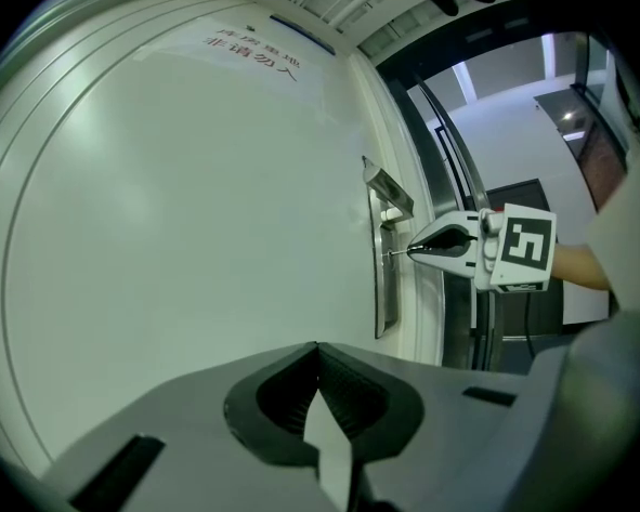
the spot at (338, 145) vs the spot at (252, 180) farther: The spot at (338, 145)
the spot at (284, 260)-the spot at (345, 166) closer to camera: The spot at (284, 260)
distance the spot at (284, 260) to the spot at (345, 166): 19.8 cm
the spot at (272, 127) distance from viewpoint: 17.3 cm
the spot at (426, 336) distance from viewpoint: 28.0 cm
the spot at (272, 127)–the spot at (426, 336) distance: 44.4 cm
